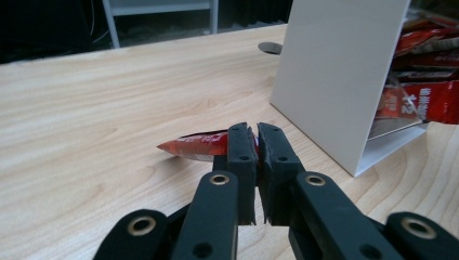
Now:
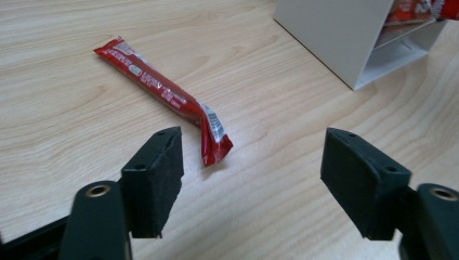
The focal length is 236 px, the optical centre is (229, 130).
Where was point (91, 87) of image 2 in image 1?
[89, 186]
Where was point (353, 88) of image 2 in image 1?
[353, 174]
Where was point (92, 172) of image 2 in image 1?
out of view
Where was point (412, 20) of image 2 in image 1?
[400, 117]
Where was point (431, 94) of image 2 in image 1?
[437, 178]
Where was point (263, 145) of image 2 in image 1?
[261, 249]
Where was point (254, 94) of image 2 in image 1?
hidden
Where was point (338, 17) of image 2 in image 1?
[329, 109]
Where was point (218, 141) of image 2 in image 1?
hidden
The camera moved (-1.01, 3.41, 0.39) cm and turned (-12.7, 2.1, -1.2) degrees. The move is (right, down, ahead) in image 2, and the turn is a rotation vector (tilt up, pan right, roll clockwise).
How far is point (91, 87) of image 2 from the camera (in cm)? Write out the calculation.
Same point in image 1: (89, 186)
Lens distortion: small
Corrected for the turn = (89, 186) rotated by (12.7, -2.1, 1.2) degrees = (80, 130)
Shift in y = 130 − 87 = 43 px
Pixels from centre = 130 − 130 = 0 px
Depth = (focal length × move down − pixels from centre × move ahead) ÷ shift = (236 × 3.41 − 0 × 0.39) ÷ 43 = (804.76 − 0) ÷ 43 = 804.76 ÷ 43 = 18.7 cm
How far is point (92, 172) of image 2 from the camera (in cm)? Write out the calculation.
Same point in image 1: out of view, so can't triangulate
Depth ≈ 14.4 cm
